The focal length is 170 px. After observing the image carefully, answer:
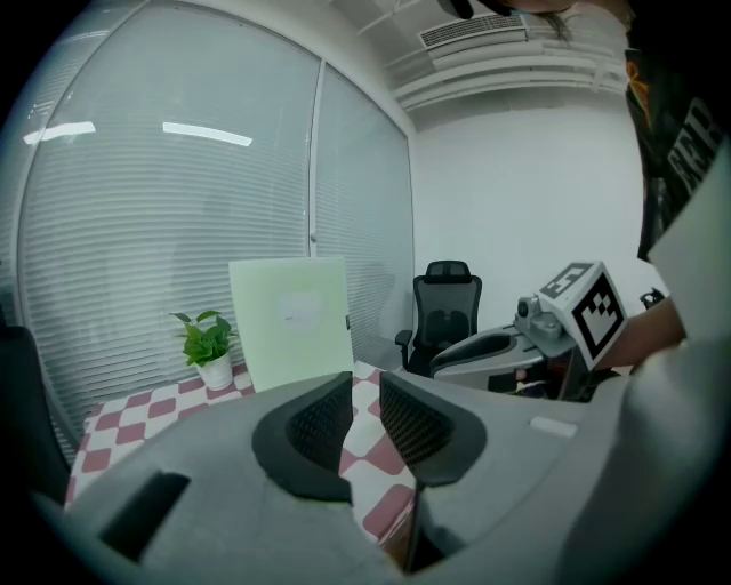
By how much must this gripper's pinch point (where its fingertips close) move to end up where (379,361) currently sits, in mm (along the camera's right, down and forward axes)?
(99, 503, 1161)

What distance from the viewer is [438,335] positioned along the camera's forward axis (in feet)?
4.18

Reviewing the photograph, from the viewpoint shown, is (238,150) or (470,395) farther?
(238,150)

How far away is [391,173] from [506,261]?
122.1 centimetres

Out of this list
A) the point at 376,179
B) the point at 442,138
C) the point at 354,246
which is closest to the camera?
the point at 354,246

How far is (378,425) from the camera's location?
290 millimetres

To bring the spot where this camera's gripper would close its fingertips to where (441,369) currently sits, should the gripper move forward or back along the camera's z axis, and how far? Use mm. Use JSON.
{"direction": "forward", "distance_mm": 43}

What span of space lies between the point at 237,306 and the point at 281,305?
8.0 centimetres

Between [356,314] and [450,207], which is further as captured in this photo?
[450,207]

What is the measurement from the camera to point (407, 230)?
4.908ft

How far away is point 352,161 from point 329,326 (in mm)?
1000

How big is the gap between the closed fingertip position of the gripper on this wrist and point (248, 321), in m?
0.27

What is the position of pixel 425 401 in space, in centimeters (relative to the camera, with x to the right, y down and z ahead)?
(2.7, 5.0, 6.7)

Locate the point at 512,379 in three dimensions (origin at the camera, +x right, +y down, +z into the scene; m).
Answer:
(0.123, 0.076, 0.109)

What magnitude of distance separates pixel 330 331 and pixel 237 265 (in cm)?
23.6

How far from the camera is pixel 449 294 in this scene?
1.28m

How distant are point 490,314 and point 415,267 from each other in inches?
32.55

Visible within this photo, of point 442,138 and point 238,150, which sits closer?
point 238,150

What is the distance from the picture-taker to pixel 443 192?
142.2 centimetres

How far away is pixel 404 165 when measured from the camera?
4.700 ft

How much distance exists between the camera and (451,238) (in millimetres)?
1445

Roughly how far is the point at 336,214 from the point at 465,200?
4.063ft

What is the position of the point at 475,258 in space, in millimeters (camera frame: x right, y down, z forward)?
(969, -275, 1361)

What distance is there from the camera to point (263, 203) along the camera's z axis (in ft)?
1.84

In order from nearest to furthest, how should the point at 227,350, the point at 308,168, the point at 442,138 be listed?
the point at 227,350, the point at 308,168, the point at 442,138

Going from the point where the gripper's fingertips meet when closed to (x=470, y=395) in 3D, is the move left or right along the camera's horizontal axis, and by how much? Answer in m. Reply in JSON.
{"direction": "right", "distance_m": 0.039}

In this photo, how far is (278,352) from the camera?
11.99 inches
